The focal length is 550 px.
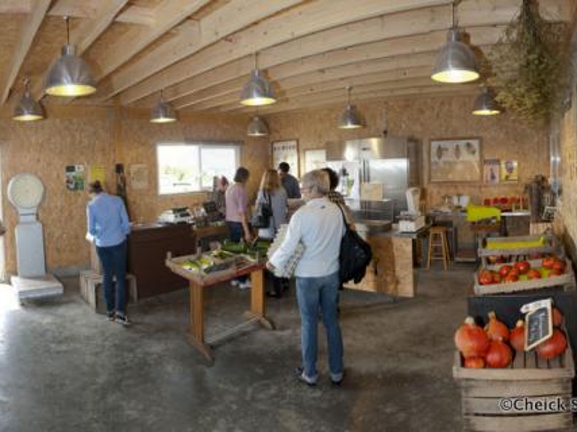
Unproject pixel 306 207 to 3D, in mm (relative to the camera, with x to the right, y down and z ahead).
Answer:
(133, -66, 4146)

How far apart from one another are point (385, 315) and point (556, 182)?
2316 mm

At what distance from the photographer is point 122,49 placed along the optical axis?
19.5 feet

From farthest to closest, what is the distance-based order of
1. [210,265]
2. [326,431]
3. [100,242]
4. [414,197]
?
[414,197], [100,242], [210,265], [326,431]

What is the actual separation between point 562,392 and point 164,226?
5.80m

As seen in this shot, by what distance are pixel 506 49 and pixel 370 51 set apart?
8.98 ft

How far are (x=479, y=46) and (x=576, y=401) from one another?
13.1ft

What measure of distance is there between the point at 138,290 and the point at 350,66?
13.3 ft

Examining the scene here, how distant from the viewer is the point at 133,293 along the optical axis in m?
7.25

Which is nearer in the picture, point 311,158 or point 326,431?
point 326,431

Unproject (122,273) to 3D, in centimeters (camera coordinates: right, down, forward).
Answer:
(-188, 65, 629)

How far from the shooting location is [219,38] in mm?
5173

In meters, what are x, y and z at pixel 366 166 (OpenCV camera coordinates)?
(1.45, -0.91, 10.16)

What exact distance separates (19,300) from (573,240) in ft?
22.0

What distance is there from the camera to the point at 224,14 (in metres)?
4.97

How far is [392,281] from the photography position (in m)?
6.72

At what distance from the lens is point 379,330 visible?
5.67 metres

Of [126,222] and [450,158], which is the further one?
[450,158]

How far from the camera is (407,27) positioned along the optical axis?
5120 millimetres

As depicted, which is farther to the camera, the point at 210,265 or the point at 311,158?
the point at 311,158

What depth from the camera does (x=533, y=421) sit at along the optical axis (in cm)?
275

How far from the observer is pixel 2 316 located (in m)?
6.74

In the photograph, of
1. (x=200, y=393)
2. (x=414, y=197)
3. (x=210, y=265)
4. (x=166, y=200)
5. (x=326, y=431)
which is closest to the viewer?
(x=326, y=431)
